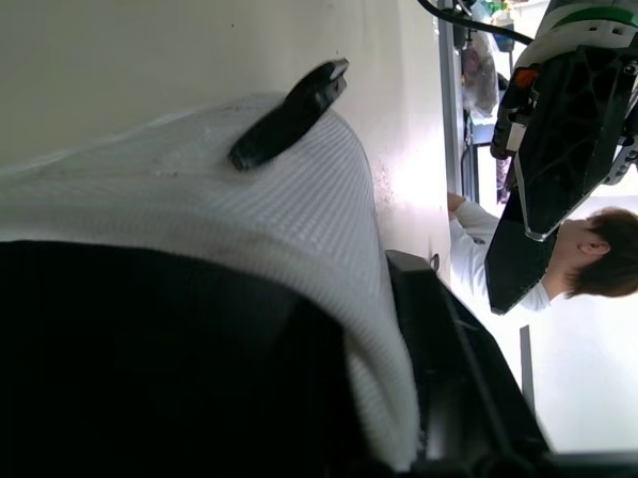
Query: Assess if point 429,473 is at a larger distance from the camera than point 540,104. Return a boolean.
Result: false
